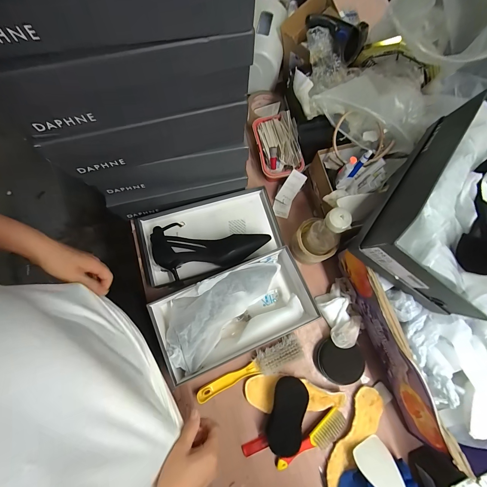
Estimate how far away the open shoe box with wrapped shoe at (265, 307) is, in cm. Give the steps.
Edge pixels: (160, 345), (304, 280)
Physical size parallel to the image plane: about 32.3 cm
Size in pixels = sqrt((304 - 160)^2 + (345 - 280)^2) = 158 px
Focal length: about 250 px
Depth = focal length * physical size / size in pixels = 250 * 32.3 / 158 = 51.1 cm
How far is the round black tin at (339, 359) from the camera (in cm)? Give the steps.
Edge pixels: (313, 361), (365, 361)
Physical size parallel to the image plane: about 10.6 cm
Size in pixels = 365 - 313 = 52 px
Depth = focal length * physical size / size in pixels = 250 * 10.6 / 52 = 51.0 cm
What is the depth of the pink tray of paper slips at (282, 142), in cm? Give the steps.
Edge pixels: (270, 115), (284, 178)
Physical size parallel to the image plane: about 15.7 cm
Size in pixels = sqrt((284 - 270)^2 + (178 - 115)^2) = 65 px
Depth = focal length * physical size / size in pixels = 250 * 15.7 / 65 = 60.4 cm
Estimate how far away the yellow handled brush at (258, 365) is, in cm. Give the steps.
Edge pixels: (196, 398), (300, 344)
Physical size parallel to the image plane: about 23.8 cm
Size in pixels = sqrt((300 - 196)^2 + (398 - 344)^2) = 117 px
Depth = focal length * physical size / size in pixels = 250 * 23.8 / 117 = 50.9 cm
